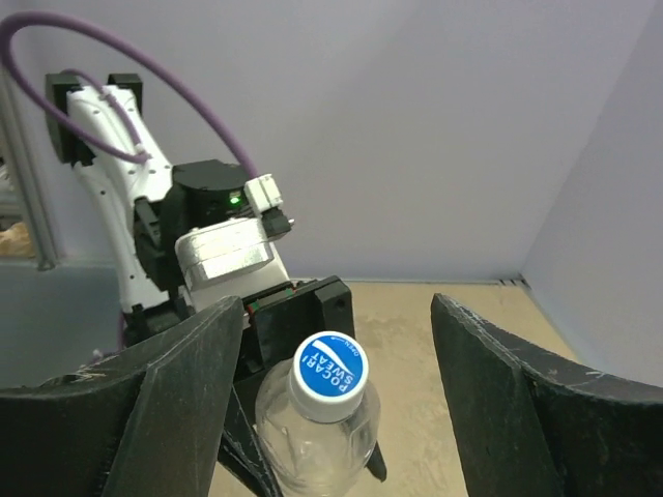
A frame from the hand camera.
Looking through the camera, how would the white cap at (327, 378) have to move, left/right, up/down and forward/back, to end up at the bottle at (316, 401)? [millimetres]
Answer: left by 4; down by 7; back by 3
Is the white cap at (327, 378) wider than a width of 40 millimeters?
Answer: No
